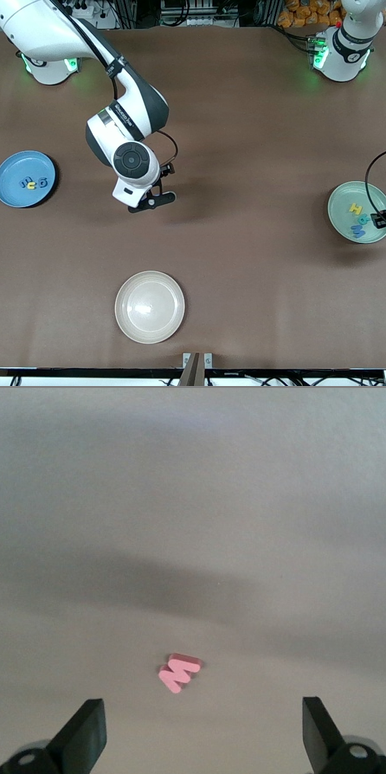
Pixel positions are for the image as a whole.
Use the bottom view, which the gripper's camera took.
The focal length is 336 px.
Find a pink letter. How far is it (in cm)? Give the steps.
Location: (179, 673)
Endpoints: (168, 660), (191, 680)
Span in pixels = sqrt((191 - 168)**2 + (680 - 660)**2) = 30 px
True span ~ 2.5 cm
Depth = focal length * true span / span in pixels = 336 * 2.5 / 30 = 28.0 cm
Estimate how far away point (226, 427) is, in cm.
20.2
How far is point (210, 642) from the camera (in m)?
0.264
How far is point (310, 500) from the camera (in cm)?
21.9
